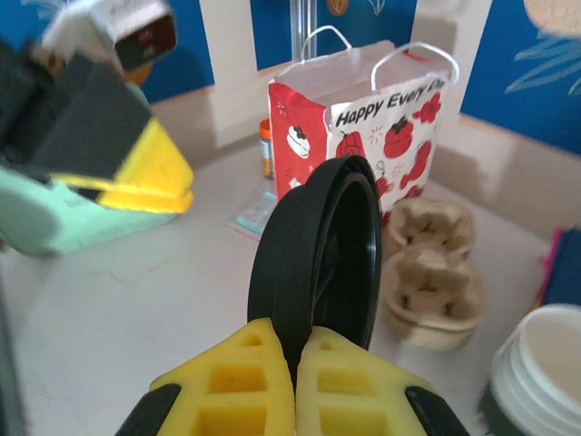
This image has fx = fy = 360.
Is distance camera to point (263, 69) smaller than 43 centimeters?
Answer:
nope
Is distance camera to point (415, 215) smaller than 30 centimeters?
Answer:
nope
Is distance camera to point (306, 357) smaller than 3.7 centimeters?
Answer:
nope
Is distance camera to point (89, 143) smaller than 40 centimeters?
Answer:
yep
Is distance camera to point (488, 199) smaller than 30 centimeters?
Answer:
nope
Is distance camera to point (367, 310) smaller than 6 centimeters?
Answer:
nope
